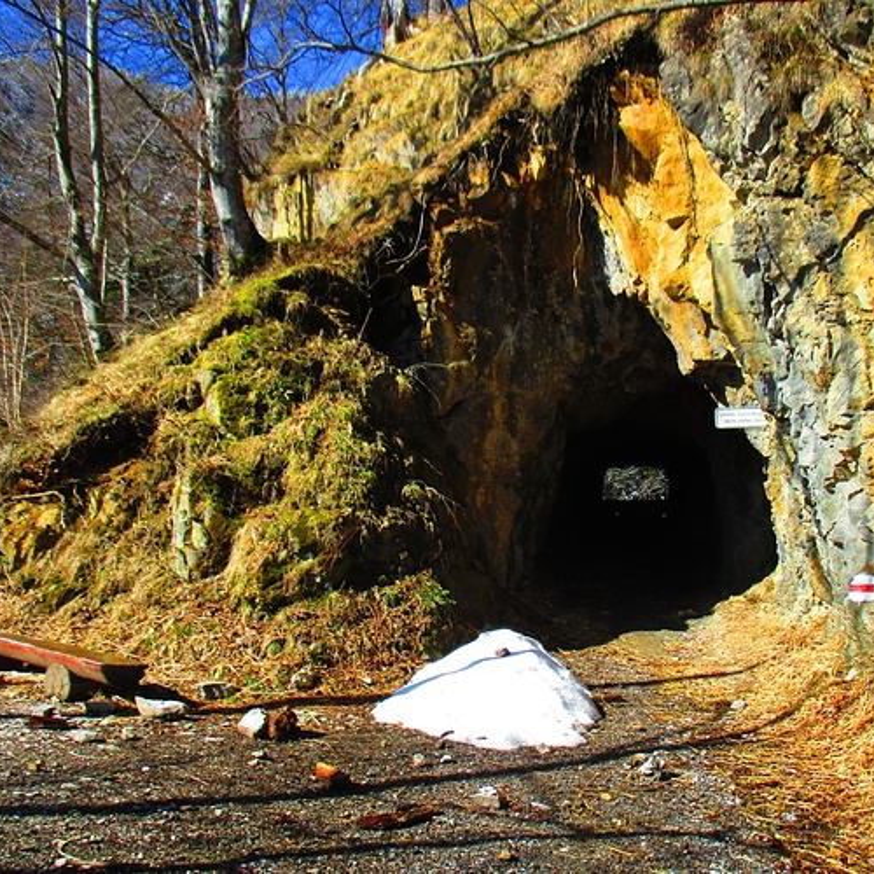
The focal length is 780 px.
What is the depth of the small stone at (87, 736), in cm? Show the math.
Edges: (67, 736), (102, 736)
Real size ≈ 17.8 cm
Size in the image = 102 - 67 = 35 px
Distance from the camera = focal length · real size / size in the image = 780 · 17.8 / 35 = 396.7 cm
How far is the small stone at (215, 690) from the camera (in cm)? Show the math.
Edges: (196, 692), (239, 689)
Real size ≈ 27.7 cm
Size in the image = √((239 - 196)² + (692 - 689)²) = 43 px
Distance from the camera = focal length · real size / size in the image = 780 · 27.7 / 43 = 502.5 cm
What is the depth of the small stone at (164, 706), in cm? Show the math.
Edges: (135, 706), (188, 711)
Real size ≈ 29.8 cm
Size in the image = √((188 - 135)² + (711 - 706)²) = 53 px
Distance from the camera = focal length · real size / size in the image = 780 · 29.8 / 53 = 438.6 cm
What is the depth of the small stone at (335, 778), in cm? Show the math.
Edges: (315, 764), (349, 786)
Real size ≈ 18.8 cm
Size in the image = √((349 - 315)² + (786 - 764)²) = 40 px
Distance from the camera = focal length · real size / size in the image = 780 · 18.8 / 40 = 366.6 cm
